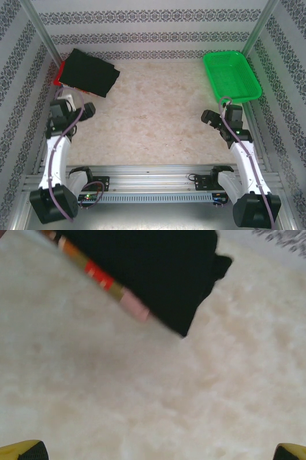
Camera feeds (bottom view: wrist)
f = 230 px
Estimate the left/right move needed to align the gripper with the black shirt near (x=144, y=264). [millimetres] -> My estimate is 20 mm to the left.
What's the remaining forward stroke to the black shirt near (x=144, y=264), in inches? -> About 10.4 in, forward only.
